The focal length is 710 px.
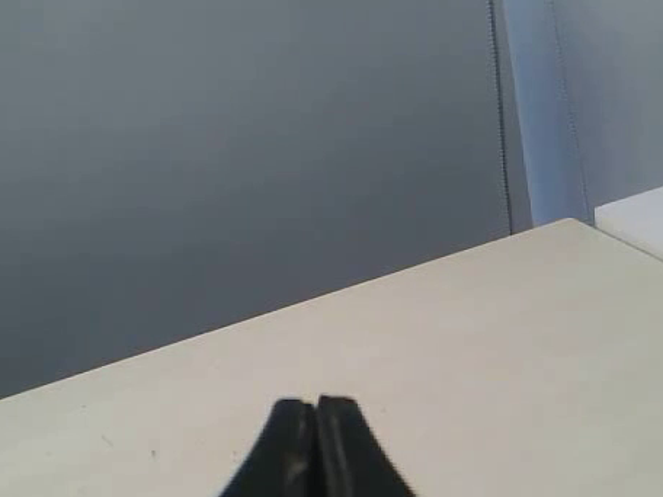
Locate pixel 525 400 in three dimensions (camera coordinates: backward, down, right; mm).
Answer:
(-473, 100, 127)

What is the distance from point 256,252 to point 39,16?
37.4 centimetres

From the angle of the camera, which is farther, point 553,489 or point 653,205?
point 653,205

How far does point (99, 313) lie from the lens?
2.980 ft

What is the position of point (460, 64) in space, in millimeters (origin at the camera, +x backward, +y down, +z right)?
(-948, -241, 169)

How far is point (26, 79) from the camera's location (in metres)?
0.801

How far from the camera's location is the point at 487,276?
0.653 meters

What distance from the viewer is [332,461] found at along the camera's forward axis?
9.3cm

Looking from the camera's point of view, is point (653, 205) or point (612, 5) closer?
point (653, 205)

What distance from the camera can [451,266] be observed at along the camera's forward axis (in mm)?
691

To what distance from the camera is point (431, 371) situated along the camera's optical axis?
531mm

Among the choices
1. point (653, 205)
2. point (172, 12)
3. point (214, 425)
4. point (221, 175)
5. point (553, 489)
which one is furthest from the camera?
point (221, 175)

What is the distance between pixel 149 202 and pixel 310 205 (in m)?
0.208

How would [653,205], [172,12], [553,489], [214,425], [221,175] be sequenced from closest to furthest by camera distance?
[553,489]
[214,425]
[653,205]
[172,12]
[221,175]

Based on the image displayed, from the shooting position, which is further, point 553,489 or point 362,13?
point 362,13

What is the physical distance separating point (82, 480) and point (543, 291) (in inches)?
15.31

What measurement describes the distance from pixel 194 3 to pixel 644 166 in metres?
0.576

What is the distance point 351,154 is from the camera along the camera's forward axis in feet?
3.094

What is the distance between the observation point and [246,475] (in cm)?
8.9

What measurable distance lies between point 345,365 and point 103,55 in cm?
48.0

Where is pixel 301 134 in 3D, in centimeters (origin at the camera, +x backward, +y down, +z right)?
(-91.4, -14.6, -3.8)

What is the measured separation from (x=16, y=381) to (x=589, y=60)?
2.712 ft

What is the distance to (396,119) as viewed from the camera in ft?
3.104
